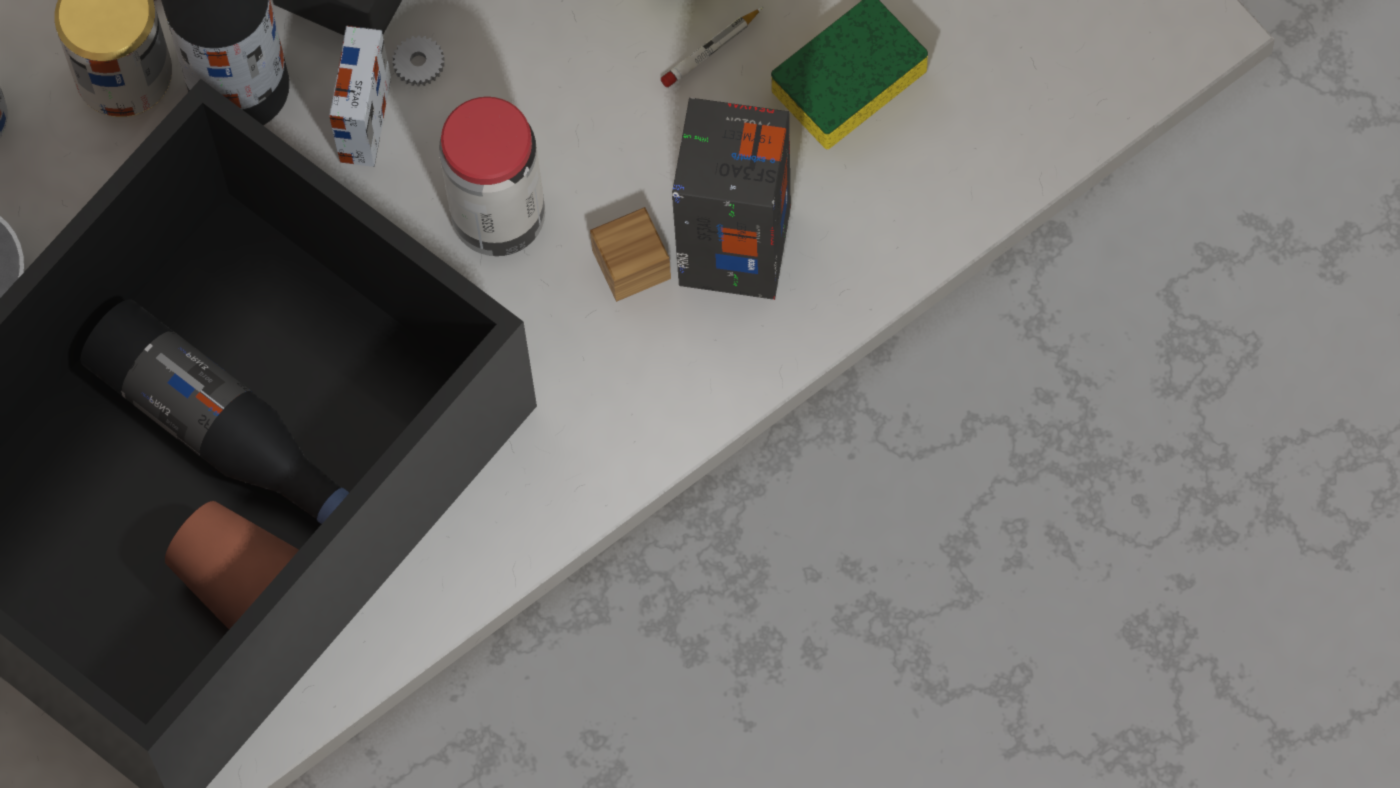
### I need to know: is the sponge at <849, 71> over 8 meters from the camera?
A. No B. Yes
A

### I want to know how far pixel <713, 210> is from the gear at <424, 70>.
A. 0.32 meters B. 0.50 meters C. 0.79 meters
A

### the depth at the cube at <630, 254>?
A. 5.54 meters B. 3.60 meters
B

